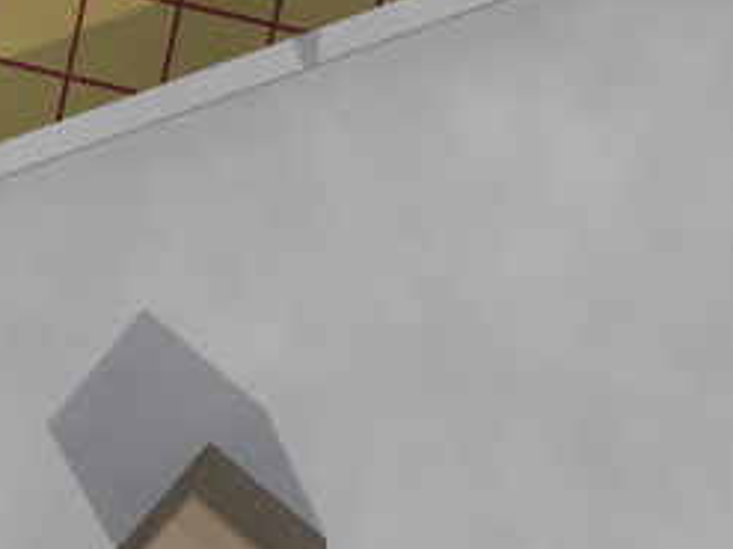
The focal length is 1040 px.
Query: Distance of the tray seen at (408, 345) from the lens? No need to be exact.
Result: 9 inches.
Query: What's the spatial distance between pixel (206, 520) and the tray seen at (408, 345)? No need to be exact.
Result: 2 inches.
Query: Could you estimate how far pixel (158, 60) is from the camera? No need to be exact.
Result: 9 inches.
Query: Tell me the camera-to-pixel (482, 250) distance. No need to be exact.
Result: 9 inches.
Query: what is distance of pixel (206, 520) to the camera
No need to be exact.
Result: 8 inches.
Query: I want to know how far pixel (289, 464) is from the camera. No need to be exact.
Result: 9 inches.
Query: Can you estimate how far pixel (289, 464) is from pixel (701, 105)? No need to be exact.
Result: 5 inches.
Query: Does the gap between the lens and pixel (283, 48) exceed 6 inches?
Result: Yes.
